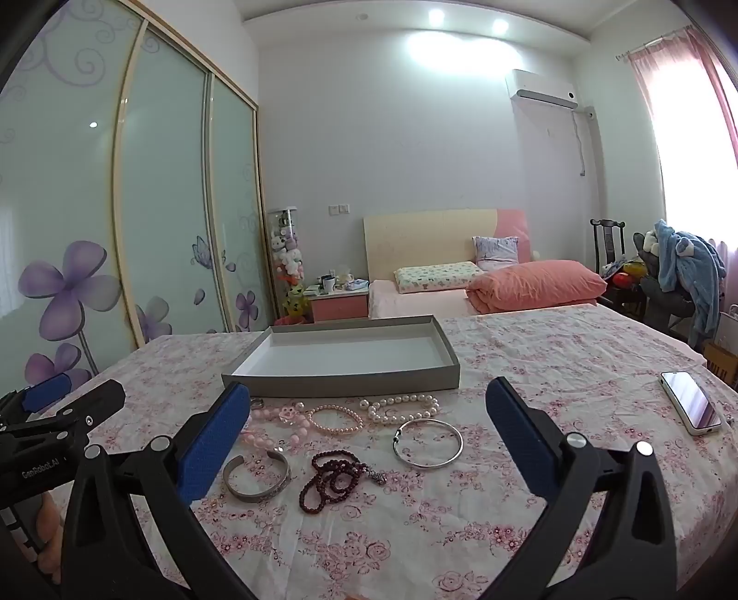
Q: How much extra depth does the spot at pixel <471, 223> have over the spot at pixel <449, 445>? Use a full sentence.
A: Taking the spot at pixel <449, 445> as the reference, the spot at pixel <471, 223> is farther away by 205 centimeters.
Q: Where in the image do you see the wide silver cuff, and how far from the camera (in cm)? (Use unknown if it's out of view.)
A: <257, 478>, 22 centimeters
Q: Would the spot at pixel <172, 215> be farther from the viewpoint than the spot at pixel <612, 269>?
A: Nope
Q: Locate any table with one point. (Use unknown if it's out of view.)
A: <554, 369>
